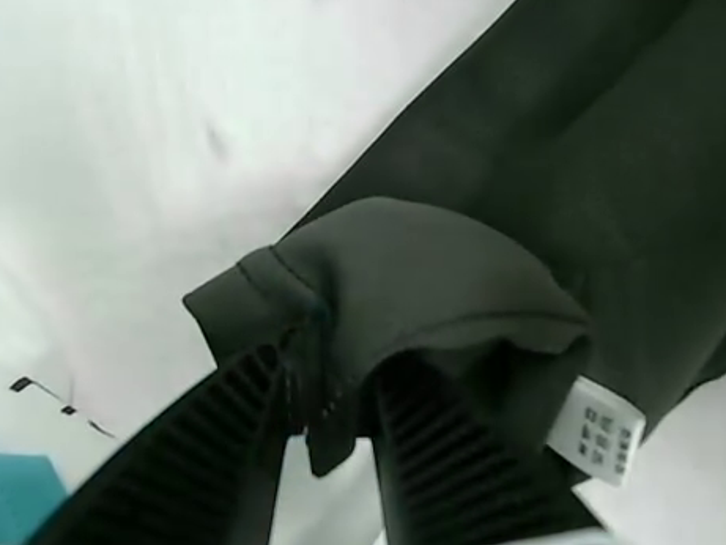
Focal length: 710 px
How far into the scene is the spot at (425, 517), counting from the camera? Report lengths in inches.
4 inches
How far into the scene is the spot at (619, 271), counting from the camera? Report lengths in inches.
6 inches
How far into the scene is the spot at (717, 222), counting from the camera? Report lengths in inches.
5 inches
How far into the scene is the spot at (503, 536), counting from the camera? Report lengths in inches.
3 inches
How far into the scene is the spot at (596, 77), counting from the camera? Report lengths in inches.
6 inches
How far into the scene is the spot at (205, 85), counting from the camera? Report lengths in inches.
8 inches
